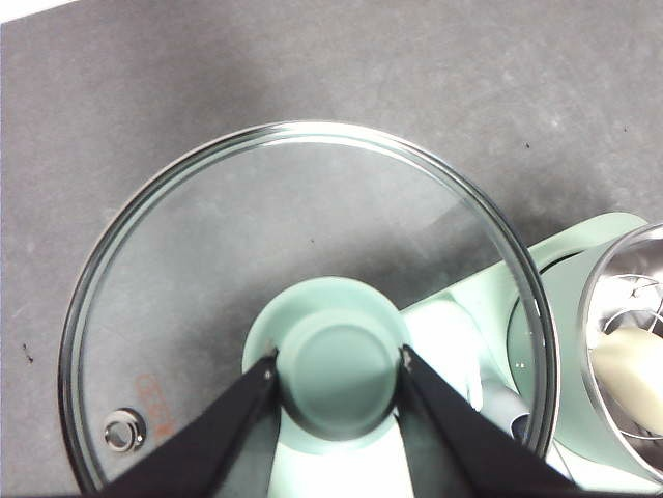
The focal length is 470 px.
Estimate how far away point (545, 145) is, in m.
0.447
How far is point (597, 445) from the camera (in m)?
0.276
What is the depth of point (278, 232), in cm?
39.9
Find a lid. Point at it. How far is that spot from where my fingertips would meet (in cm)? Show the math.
Where the fingertips would meet: pixel (343, 362), depth ≈ 12.3 cm
Lid: pixel (235, 239), depth ≈ 39.4 cm
Ahead = object depth − fingertip depth = 39.4 − 12.3 = 27.1 cm
Right of the fingertips ≈ -8.8 cm
Down from the fingertips ≈ -3.8 cm
Total distance = √(ahead² + right² + down²) = √(27.1² + (-8.8)² + (-3.8)²) = 28.7 cm
